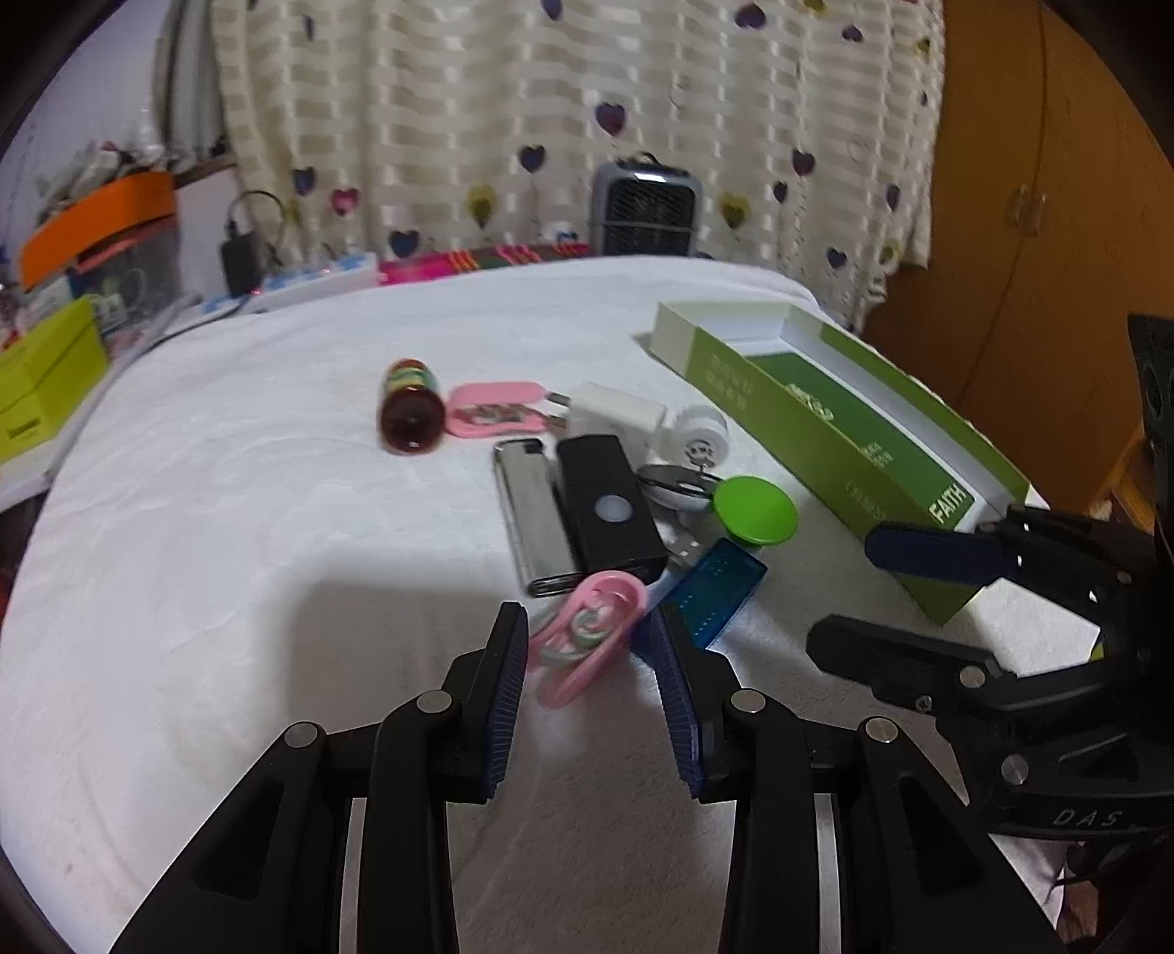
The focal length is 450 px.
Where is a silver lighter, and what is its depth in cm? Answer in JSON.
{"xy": [544, 555], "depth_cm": 15.5}
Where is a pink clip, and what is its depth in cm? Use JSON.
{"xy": [596, 617], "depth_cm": 13.5}
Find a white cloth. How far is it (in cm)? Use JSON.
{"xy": [234, 571], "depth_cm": 14.1}
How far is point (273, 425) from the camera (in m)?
0.201
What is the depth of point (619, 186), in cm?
37.1
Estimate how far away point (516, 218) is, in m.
0.587
